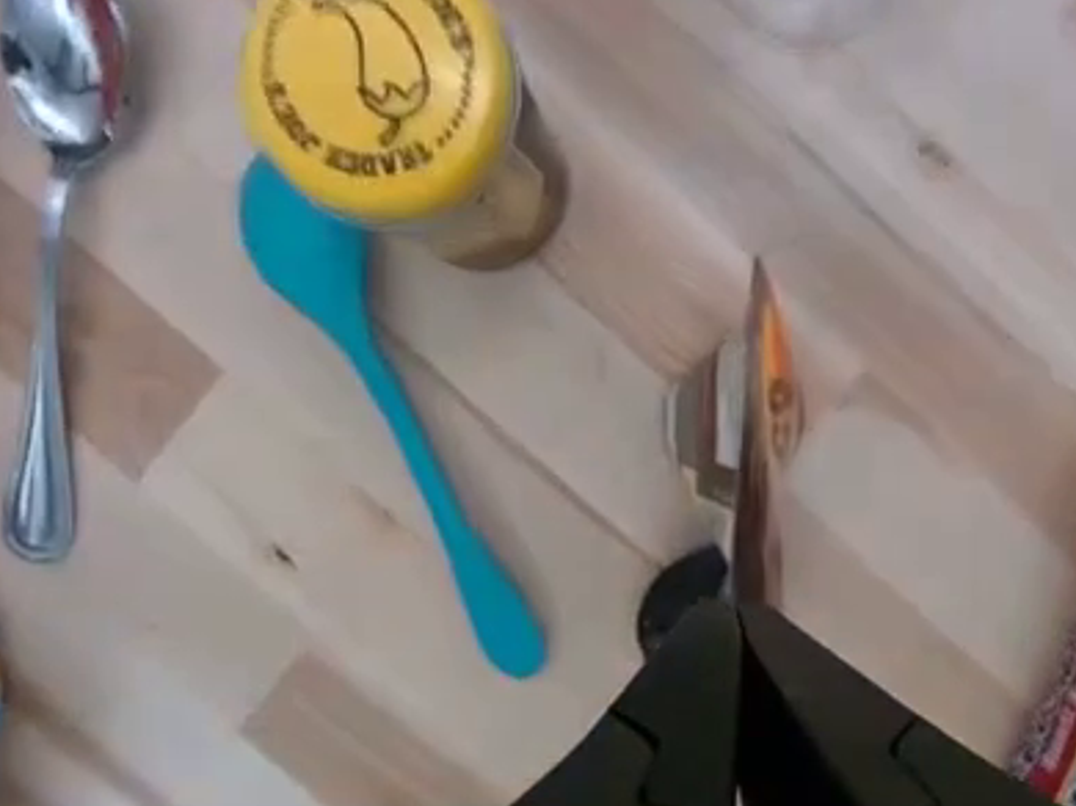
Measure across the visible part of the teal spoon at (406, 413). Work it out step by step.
Actual span ≈ 16.8 cm
Edges: (257, 162), (546, 648)
Span in the image = √((546 - 257)² + (648 - 162)²) = 565 px
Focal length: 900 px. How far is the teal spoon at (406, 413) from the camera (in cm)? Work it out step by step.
Distance = focal length · actual span / span in the image = 900 · 16.8 / 565 = 26.8 cm
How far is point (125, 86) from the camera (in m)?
0.26
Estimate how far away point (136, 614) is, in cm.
28.4
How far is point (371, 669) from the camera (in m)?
0.29
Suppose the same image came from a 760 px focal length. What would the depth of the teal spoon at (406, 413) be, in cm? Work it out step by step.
Distance = focal length · actual span / span in the image = 760 · 16.8 / 565 = 22.6 cm
